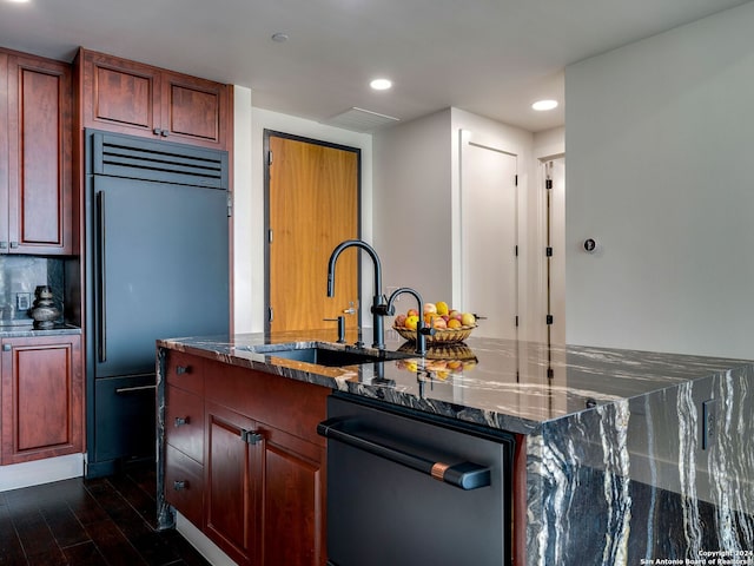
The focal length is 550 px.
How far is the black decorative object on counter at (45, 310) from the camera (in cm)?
339.1
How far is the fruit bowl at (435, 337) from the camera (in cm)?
215.0
